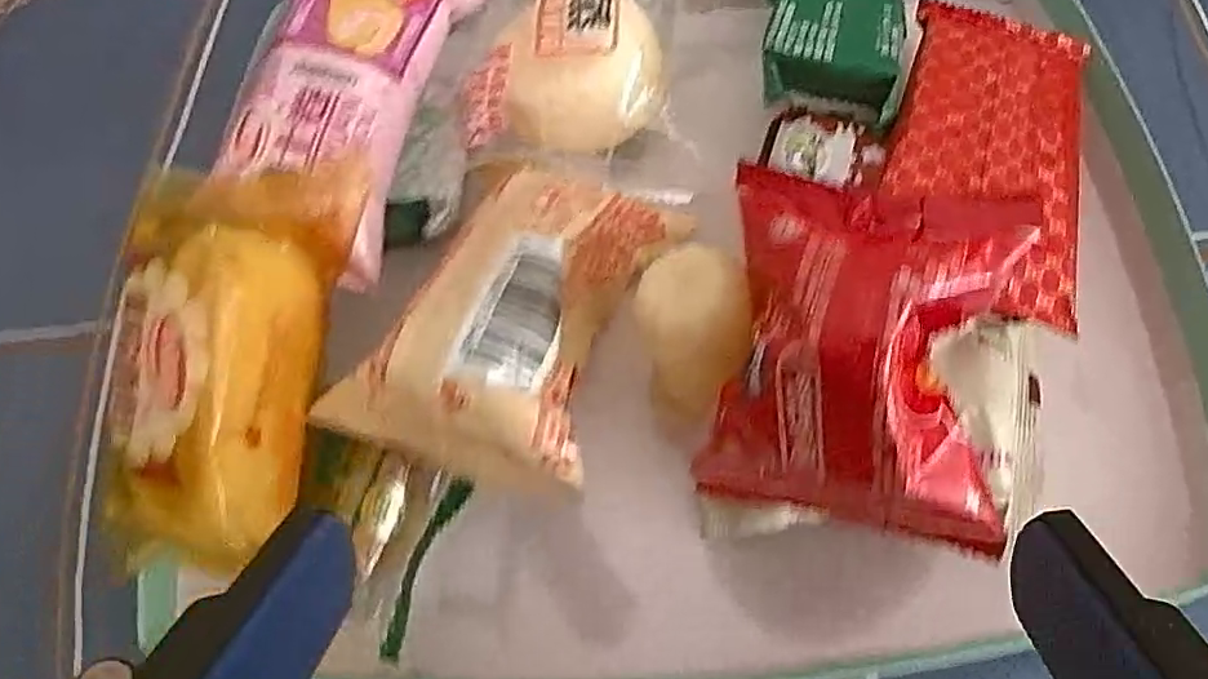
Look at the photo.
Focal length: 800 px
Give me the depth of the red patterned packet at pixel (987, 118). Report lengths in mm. 212 millimeters
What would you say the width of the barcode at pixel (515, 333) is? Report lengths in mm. 17 millimeters
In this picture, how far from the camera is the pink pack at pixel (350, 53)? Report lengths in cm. 20 centimeters
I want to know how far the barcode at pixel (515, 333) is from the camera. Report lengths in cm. 17 centimeters
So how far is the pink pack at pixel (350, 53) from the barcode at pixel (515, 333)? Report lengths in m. 0.09 meters
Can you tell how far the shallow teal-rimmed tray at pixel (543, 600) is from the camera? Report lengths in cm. 19 centimeters
